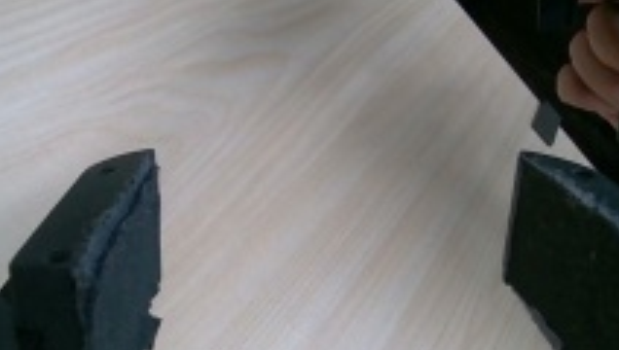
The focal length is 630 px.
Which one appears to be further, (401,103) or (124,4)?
(401,103)

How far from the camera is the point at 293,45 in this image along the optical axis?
1.113 ft

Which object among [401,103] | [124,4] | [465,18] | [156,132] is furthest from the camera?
[465,18]

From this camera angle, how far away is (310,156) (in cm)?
30.9

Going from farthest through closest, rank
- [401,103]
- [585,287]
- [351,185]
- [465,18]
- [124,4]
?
[465,18] → [401,103] → [351,185] → [124,4] → [585,287]

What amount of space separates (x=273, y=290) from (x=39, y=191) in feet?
0.323

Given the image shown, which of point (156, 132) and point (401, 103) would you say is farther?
point (401, 103)

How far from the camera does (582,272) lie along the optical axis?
0.083 metres

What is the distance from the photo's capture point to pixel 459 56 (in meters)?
0.449

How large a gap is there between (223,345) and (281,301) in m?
0.034

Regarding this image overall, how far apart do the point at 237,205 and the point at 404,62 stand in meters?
0.182

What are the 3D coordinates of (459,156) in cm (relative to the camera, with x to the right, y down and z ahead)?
(9.1, -1.2, 39.1)

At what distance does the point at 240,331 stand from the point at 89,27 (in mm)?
139

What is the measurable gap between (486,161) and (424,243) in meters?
0.101

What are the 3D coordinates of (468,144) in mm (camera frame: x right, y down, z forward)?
(100, -19, 403)

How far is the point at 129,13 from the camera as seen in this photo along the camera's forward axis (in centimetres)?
27.6

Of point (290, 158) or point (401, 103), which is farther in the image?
point (401, 103)

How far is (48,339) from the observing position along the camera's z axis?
0.211ft

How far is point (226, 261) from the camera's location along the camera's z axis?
249 millimetres

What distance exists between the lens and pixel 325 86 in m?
0.340

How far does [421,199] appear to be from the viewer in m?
0.347

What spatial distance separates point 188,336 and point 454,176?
0.677 feet

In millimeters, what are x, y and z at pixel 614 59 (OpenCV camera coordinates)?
(137, -52, 289)
